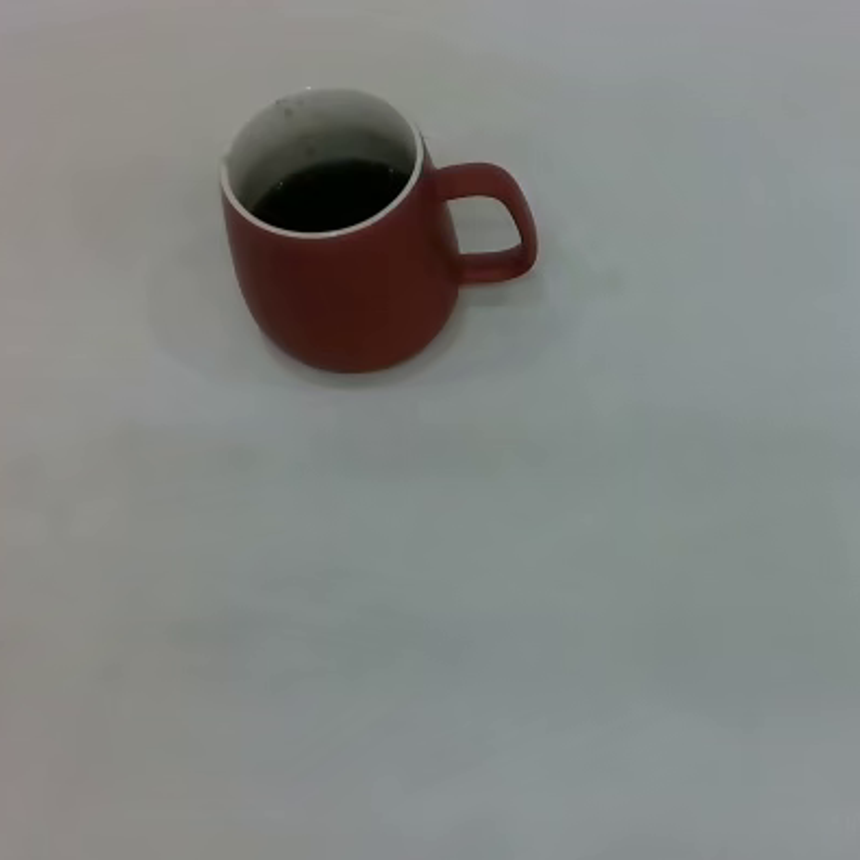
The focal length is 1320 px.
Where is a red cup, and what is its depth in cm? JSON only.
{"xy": [346, 248], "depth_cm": 51.5}
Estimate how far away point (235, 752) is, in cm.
48.8
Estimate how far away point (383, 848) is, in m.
0.469
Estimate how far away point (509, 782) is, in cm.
48.0
